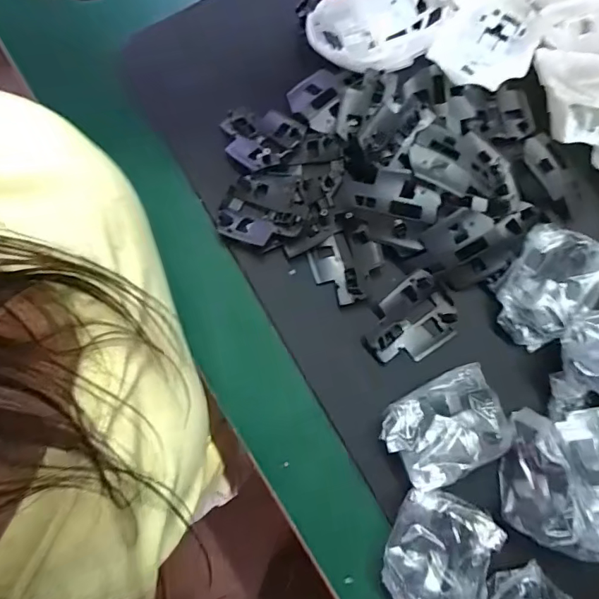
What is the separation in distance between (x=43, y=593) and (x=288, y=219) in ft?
0.780

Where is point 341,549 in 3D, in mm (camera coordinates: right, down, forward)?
(30, 167, 326)

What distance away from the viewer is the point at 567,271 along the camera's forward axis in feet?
0.988

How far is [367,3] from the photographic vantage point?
35.3cm

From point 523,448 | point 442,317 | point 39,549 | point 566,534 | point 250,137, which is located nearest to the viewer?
point 39,549

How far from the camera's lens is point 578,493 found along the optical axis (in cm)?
25.8

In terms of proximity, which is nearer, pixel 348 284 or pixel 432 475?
pixel 432 475

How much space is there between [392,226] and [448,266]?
0.048 metres

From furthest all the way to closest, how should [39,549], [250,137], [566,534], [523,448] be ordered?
[250,137] → [523,448] → [566,534] → [39,549]

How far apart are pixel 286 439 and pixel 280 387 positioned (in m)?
0.039

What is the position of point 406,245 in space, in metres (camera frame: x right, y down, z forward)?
(0.077, -0.039, 0.323)

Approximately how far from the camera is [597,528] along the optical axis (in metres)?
0.257

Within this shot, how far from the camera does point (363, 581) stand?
1.034 feet

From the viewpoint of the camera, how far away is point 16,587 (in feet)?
0.653

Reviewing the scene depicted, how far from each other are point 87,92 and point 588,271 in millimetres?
435

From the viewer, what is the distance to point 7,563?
19.9cm

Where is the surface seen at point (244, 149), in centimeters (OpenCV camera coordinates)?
(-4.2, -11.8, 36.5)

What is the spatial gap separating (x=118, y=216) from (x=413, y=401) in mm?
212

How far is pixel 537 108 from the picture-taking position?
1.145ft

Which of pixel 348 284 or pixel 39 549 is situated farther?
pixel 348 284

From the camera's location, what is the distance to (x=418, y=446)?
0.295 metres

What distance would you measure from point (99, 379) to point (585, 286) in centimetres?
29.8

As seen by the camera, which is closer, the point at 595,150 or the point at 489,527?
the point at 489,527
